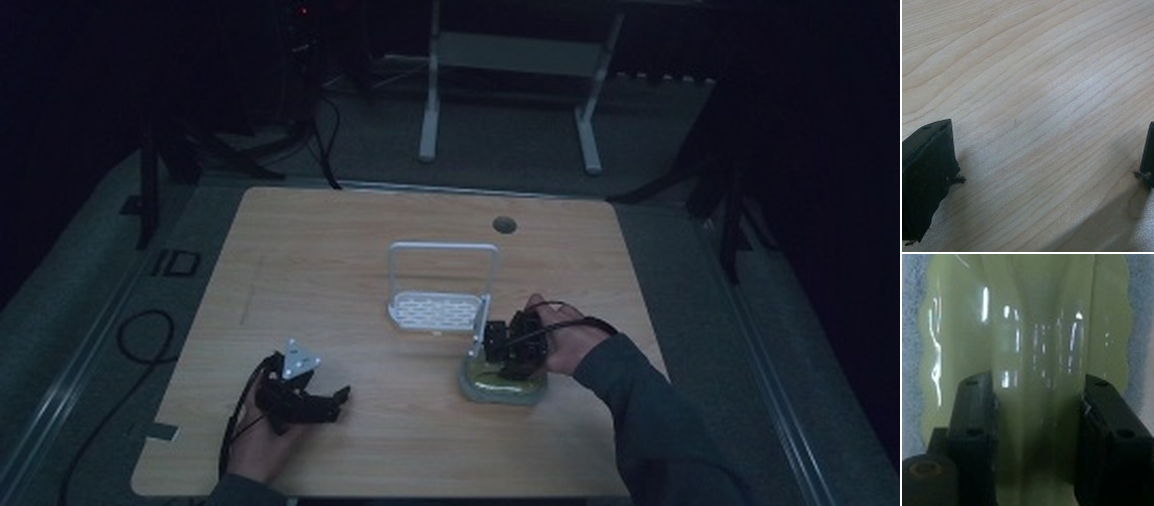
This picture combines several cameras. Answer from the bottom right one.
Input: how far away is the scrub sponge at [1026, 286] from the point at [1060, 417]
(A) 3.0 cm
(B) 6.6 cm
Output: A
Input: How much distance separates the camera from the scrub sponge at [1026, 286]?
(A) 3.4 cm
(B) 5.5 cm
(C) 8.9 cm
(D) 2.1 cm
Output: C
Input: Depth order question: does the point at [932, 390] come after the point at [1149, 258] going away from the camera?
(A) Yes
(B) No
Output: B
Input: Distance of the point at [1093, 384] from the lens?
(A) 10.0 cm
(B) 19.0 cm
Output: A
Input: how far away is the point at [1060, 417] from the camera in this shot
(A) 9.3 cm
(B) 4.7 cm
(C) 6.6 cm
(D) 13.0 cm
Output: A
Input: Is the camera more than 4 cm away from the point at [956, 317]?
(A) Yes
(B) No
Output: A
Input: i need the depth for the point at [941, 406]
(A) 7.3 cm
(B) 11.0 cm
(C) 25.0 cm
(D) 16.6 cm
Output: B
